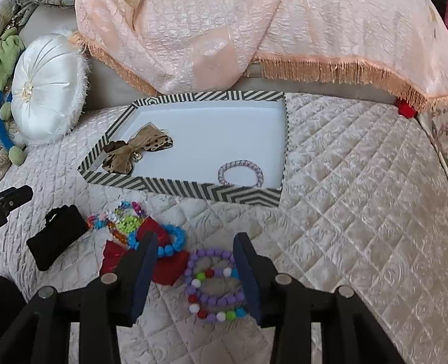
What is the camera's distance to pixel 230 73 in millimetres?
415

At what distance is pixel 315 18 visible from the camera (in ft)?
0.99

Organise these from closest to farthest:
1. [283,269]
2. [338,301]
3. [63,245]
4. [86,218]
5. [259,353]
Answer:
[338,301] → [259,353] → [283,269] → [63,245] → [86,218]

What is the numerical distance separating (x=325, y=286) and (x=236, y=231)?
0.388ft

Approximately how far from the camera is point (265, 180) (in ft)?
0.93

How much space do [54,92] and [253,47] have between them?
1.699ft

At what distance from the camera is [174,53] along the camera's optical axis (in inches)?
17.17

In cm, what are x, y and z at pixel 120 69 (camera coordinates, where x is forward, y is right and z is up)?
(49.5, -27.7, 31.6)

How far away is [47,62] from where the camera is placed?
0.38 metres

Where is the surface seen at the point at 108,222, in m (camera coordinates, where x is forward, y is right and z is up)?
(0.271, -0.161, -0.058)

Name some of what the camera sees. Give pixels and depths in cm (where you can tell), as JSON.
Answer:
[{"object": "purple bead bracelet", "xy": [214, 290]}, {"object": "white round cushion", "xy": [47, 91], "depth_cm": 41.0}, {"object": "leopard-print bow", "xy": [136, 148], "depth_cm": 33.9}, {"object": "red bow", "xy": [164, 258], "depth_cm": 21.2}, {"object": "silver-lilac bracelet", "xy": [240, 173]}, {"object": "blue bead bracelet", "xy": [168, 240]}]

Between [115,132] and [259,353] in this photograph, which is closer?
[259,353]

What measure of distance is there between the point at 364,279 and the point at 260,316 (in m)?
0.18

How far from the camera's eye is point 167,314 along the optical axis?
183 mm

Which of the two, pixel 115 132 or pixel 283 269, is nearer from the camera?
pixel 283 269

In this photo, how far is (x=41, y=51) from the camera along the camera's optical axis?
1.222ft

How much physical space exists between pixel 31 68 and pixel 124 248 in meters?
0.64

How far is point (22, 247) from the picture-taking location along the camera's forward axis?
0.843 ft
